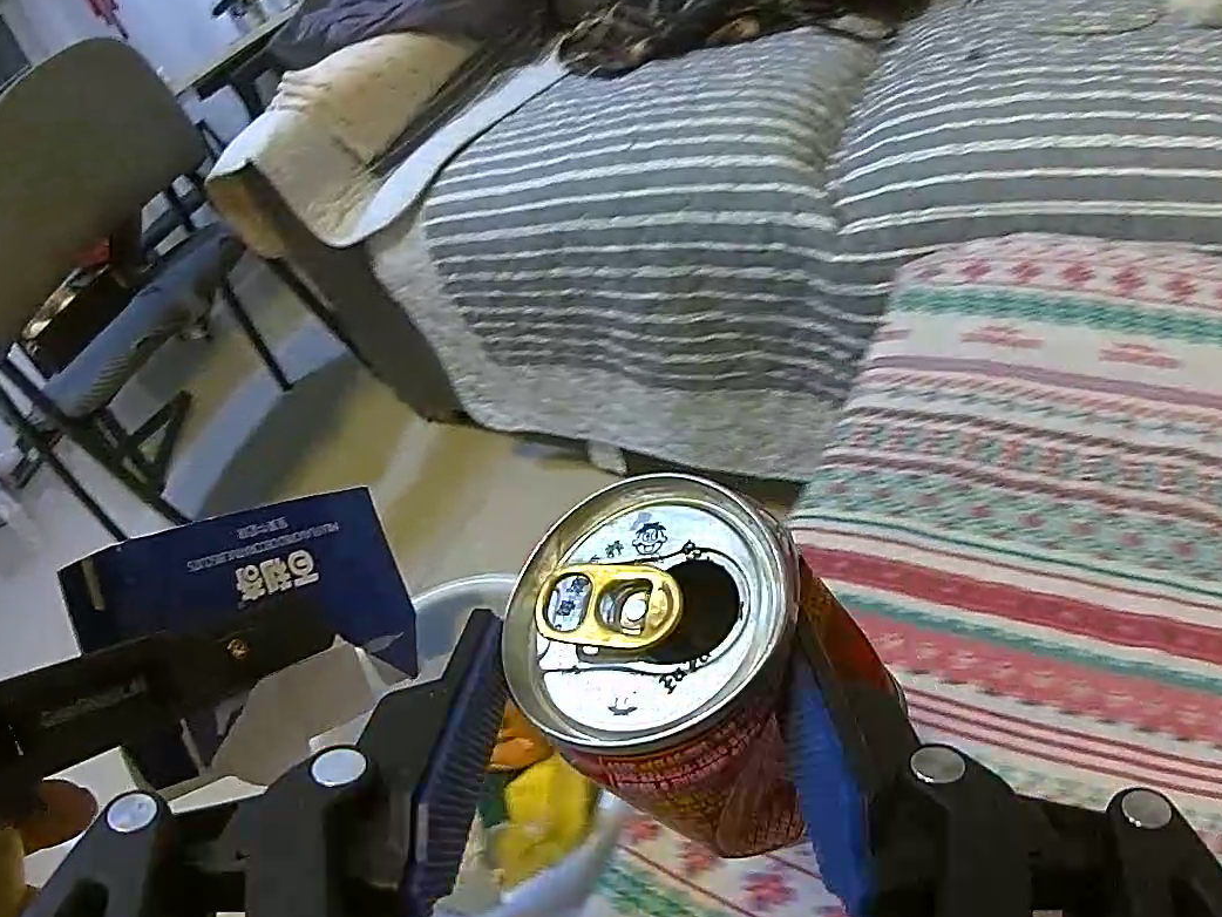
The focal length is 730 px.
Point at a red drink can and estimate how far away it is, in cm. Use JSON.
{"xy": [656, 616], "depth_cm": 10.8}
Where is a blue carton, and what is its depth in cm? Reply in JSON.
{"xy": [199, 574], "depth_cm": 17.2}
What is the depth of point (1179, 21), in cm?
37.0
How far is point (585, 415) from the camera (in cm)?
77.2
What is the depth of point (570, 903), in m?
0.24
